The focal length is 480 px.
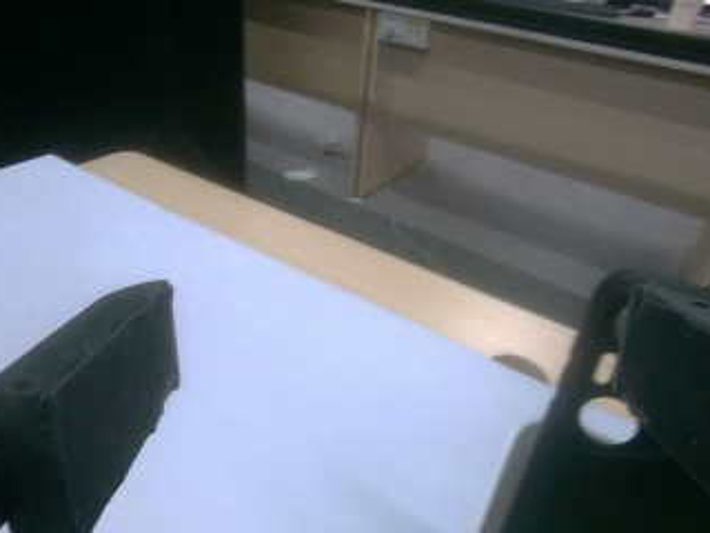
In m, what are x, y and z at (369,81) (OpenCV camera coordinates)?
(0.048, -0.630, 1.638)

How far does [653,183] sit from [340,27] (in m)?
1.085

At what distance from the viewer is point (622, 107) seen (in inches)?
51.96

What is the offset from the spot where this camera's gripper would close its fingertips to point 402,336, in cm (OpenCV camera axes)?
(2.7, 4.5, 24.3)

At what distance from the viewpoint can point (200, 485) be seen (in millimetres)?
251

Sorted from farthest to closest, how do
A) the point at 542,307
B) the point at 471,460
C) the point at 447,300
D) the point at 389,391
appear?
1. the point at 542,307
2. the point at 447,300
3. the point at 389,391
4. the point at 471,460

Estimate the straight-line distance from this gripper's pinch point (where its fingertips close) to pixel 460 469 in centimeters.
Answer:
19.9

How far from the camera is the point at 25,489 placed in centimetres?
6.0

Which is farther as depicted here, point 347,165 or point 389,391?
point 347,165

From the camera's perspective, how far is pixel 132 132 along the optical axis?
1.469m

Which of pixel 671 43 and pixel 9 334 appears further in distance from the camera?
pixel 671 43

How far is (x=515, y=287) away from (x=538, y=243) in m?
0.329

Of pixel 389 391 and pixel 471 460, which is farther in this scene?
pixel 389 391

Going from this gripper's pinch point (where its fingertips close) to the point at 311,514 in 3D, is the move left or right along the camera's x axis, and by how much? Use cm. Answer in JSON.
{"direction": "left", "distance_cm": 3.0}

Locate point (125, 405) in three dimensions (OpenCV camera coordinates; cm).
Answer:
(-3.6, 2.2, 7.4)

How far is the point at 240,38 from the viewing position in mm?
1305

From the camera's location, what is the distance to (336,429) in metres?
0.286

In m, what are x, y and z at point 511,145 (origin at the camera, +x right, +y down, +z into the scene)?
(0.494, -0.383, 1.529)

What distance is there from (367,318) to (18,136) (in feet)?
3.939

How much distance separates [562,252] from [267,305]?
160.9 centimetres

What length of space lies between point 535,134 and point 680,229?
95.9 cm

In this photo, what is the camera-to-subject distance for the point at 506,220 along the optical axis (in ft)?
6.234

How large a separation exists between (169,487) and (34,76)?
4.139 ft

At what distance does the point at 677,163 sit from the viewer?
1.326 m

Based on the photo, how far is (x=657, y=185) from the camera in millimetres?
1384

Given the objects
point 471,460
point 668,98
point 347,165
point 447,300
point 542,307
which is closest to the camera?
point 471,460

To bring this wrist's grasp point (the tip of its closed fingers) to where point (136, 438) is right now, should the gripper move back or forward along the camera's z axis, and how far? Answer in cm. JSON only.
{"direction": "back", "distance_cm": 3.5}
